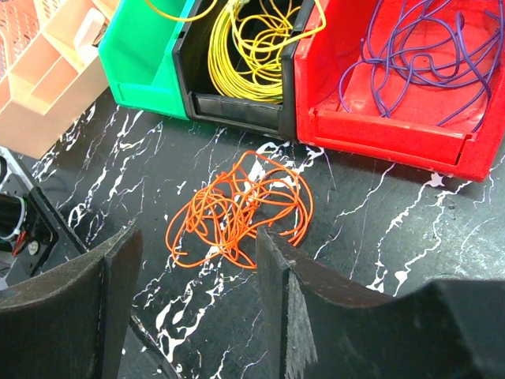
- the green bin seen at (138, 41) sideways correction: left by 8 centimetres
- gripper lateral delta to the black bin seen at (266, 118): right by 5 centimetres
- the green bin seen at (138, 41) z distance from camera: 39 centimetres
